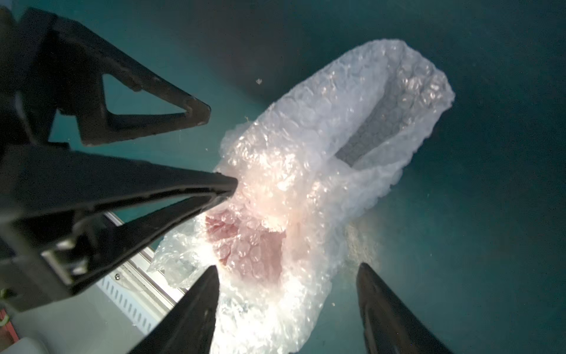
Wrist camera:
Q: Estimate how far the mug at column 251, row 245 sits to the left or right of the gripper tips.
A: Left by 2.2 centimetres
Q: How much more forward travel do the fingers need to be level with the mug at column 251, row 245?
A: 3.8 centimetres
